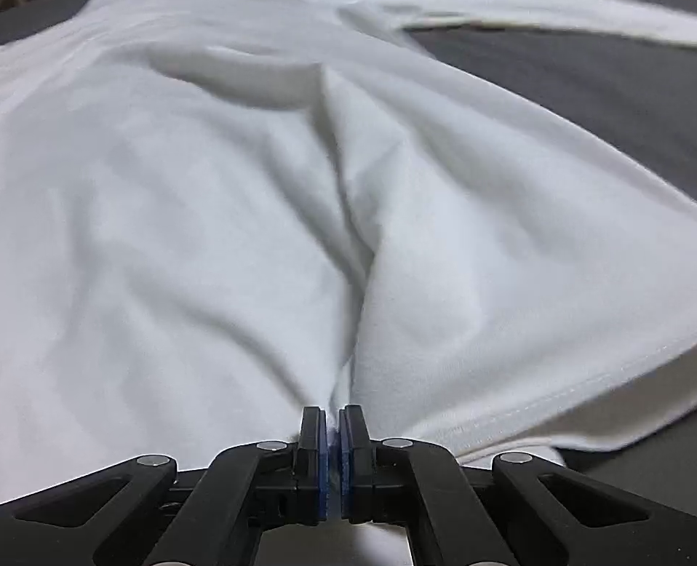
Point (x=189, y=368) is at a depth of 17 cm.
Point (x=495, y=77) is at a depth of 34 cm.
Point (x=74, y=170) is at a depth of 25 cm.
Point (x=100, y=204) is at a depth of 23 cm.
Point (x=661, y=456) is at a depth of 15 cm.
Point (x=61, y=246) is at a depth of 21 cm.
